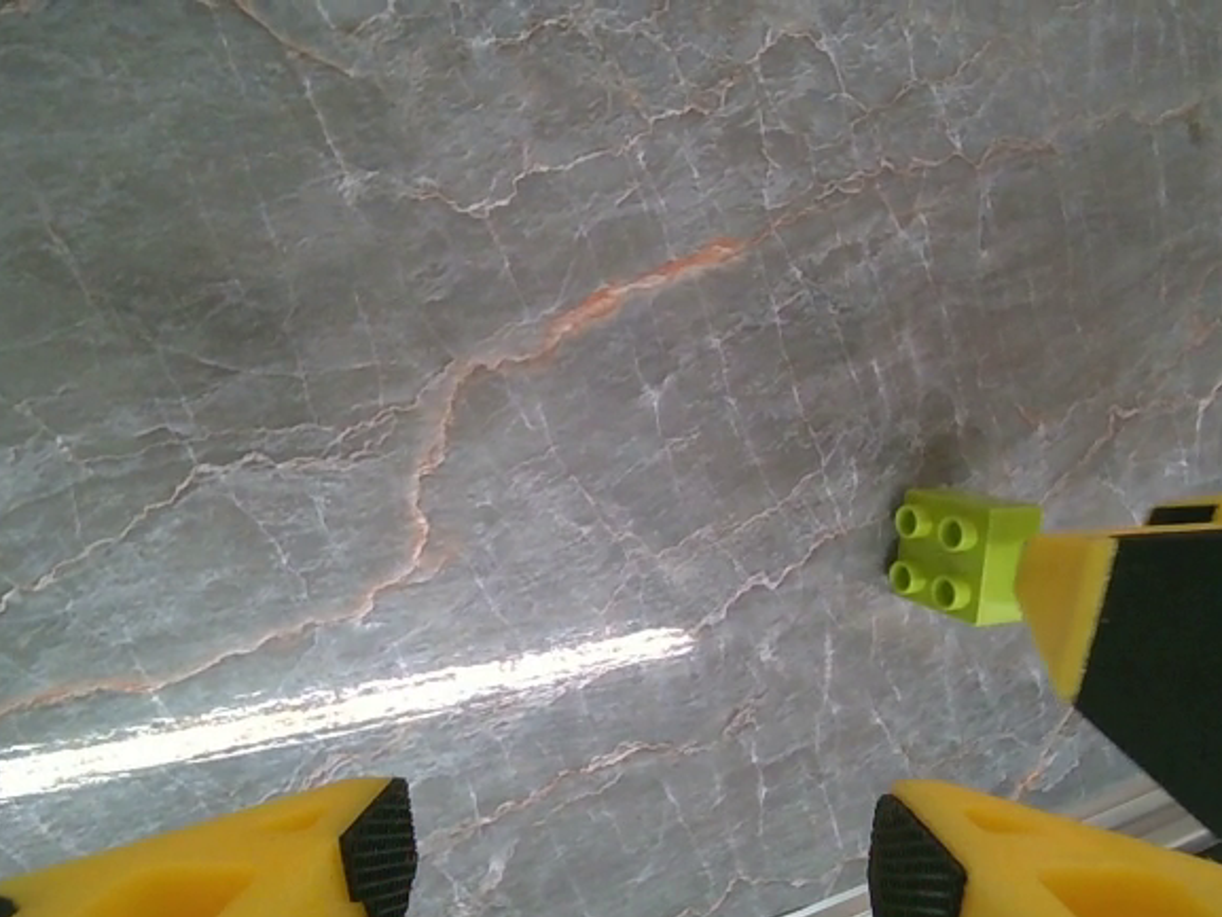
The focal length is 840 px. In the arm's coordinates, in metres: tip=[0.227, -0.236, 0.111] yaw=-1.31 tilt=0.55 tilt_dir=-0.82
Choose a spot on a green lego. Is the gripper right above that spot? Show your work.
Green lego: pixel (954, 566)
Going straight down, the gripper lands at: (426, 589)
Error right in the picture ≈ 0.134 m
Error up in the picture ≈ -0.008 m (measured in the arm's xy plane; from this camera angle, the point appears above the landing spot)
Picture right, in the arm's axes = (cos(yaw), sin(yaw)) = (cos(-1.31), sin(-1.31)) = (0.258, -0.966)
Picture up, in the arm's axes = (-sin(yaw), cos(yaw)) = (0.966, 0.258)
Move = error right × picture right + error up × picture up = 0.134 × (0.258, -0.966) + (-0.008) × (0.966, 0.258) = (0.027, -0.132) m
New position = tip + move = (0.227, -0.236) + (0.027, -0.132) = (0.254, -0.368) m
Distance to move = √(0.027² + (-0.132)²) = 0.135 m
Lined up (within 0.02 m)? 0.135 ≥ 0.02, so no
